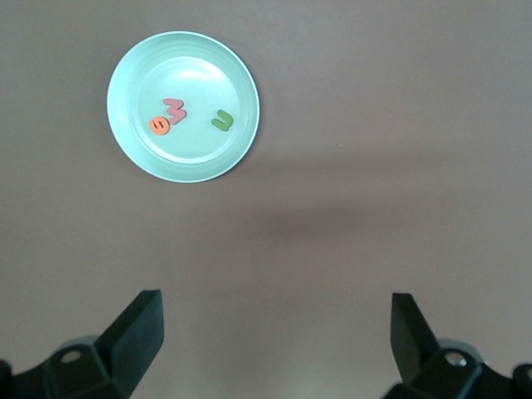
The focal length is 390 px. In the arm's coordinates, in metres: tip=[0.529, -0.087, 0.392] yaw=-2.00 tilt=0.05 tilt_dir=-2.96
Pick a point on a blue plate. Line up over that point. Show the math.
Blue plate: pixel (181, 94)
Where the gripper would land: (288, 158)
Gap right in the image ≈ -0.143 m
Gap up in the image ≈ 0.091 m
Image right, in the arm's axes = (cos(yaw), sin(yaw)) = (cos(-2.00), sin(-2.00)) = (-0.416, -0.909)
Image up, in the arm's axes = (-sin(yaw), cos(yaw)) = (0.909, -0.416)
Move = gap right × image right + gap up × image up = -0.143 × (-0.416, -0.909) + 0.091 × (0.909, -0.416) = (0.142, 0.092) m
Target = tip + move = (0.529, -0.087) + (0.142, 0.092) = (0.671, 0.005) m
Distance to move = √(0.142² + 0.092²) = 0.169 m
Already lined up (within 0.02 m)? 0.169 ≥ 0.02, so no
